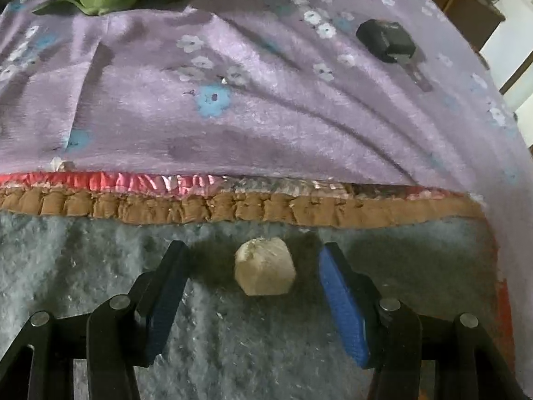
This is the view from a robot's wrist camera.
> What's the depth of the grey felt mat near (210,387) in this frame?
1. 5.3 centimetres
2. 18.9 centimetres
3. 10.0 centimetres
3
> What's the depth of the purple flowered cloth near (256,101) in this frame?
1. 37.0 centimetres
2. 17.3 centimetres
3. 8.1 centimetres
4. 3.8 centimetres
2
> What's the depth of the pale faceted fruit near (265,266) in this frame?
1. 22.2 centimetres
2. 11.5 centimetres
2
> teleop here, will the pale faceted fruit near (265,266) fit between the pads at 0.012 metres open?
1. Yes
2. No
2
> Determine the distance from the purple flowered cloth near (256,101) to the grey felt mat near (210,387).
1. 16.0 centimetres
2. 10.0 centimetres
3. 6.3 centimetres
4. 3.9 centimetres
1
